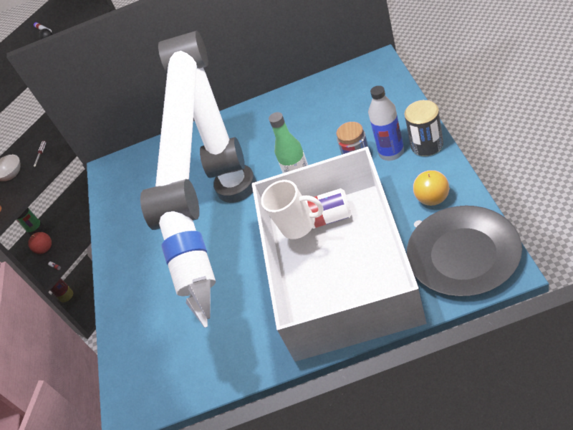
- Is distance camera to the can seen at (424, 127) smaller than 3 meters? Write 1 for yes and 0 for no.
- 1
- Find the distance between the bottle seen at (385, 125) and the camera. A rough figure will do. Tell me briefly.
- Maybe 1.5 meters.
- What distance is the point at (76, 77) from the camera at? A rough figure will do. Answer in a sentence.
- I'd estimate 1.7 meters.
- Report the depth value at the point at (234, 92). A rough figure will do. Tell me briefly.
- Depth: 1.8 meters.
